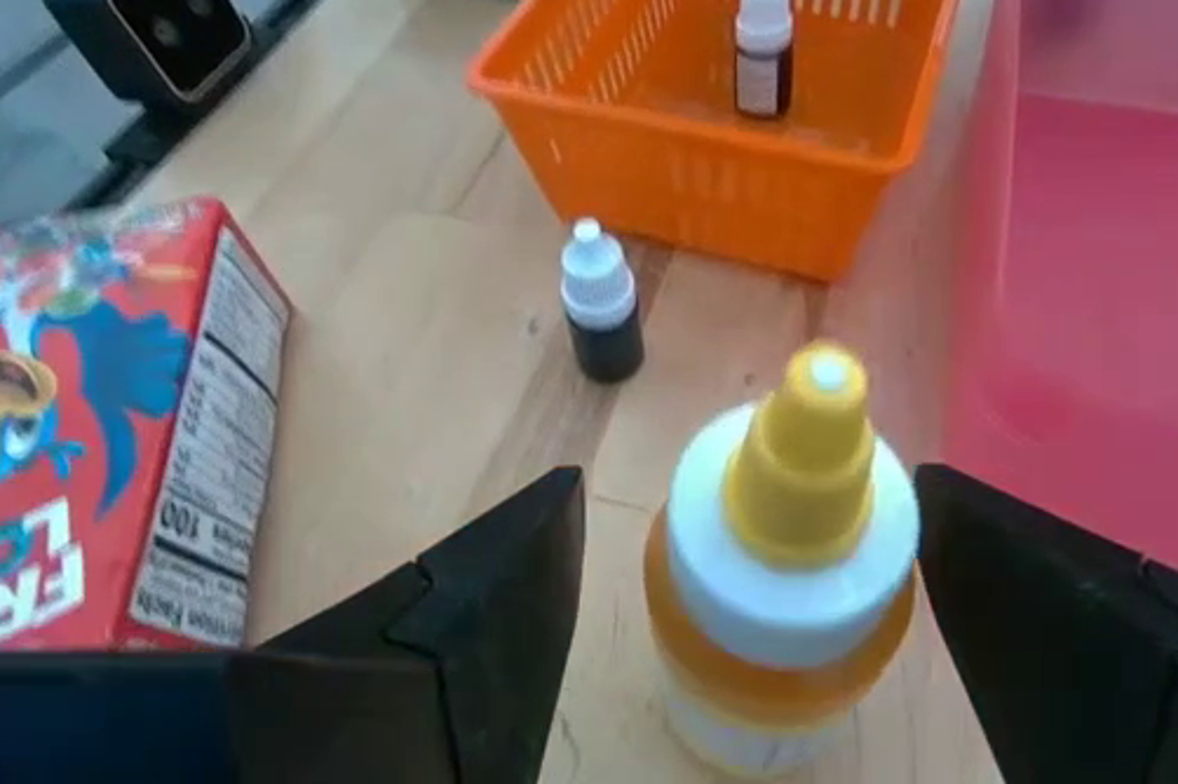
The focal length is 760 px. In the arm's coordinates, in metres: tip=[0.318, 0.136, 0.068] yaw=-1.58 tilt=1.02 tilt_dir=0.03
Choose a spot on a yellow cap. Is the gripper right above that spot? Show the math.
Yellow cap: at (796, 491)
Going straight down, the gripper lands at: (747, 494)
Error right in the image ≈ 0.003 m
Error up in the image ≈ -0.015 m
Image right, in the arm's axes = (cos(yaw), sin(yaw)) = (cos(-1.58), sin(-1.58)) = (-0.009, -1.000)
Image up, in the arm's axes = (-sin(yaw), cos(yaw)) = (1.000, -0.009)
Move = error right × image right + error up × image up = 0.003 × (-0.009, -1.000) + (-0.015) × (1.000, -0.009) = (-0.015, -0.003) m
Goal = tip + move = (0.318, 0.136) + (-0.015, -0.003) = (0.303, 0.133) m
Length of the move = √((-0.015)² + (-0.003)²) = 0.015 m
Lined up (within 0.02 m)? 0.015 < 0.02, so yes
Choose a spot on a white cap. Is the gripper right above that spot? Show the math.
White cap: at (599, 292)
Going straight down, the gripper lands at: (747, 494)
Error right in the image ≈ -0.030 m
Error up in the image ≈ 0.069 m
Image right, in the arm's axes = (cos(yaw), sin(yaw)) = (cos(-1.58), sin(-1.58)) = (-0.009, -1.000)
Image up, in the arm's axes = (-sin(yaw), cos(yaw)) = (1.000, -0.009)
Move = error right × image right + error up × image up = -0.030 × (-0.009, -1.000) + 0.069 × (1.000, -0.009) = (0.069, 0.029) m
Goal = tip + move = (0.318, 0.136) + (0.069, 0.029) = (0.387, 0.165) m
Length of the move = √(0.069² + 0.029²) = 0.075 m
Lined up (within 0.02 m)? 0.075 ≥ 0.02, so no
